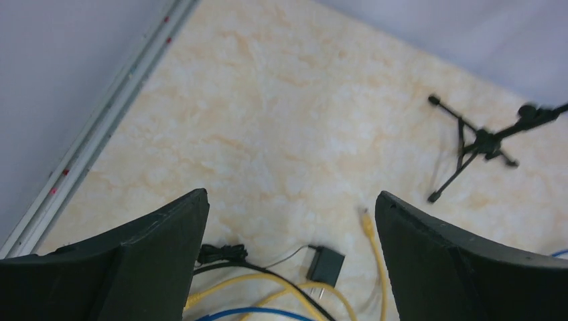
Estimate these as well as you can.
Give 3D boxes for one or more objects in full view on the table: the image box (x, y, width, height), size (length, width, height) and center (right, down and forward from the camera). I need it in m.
black power adapter: [307, 246, 38, 41], [0.044, 0.038, 0.027], [0.054, 0.142, 0.389] m

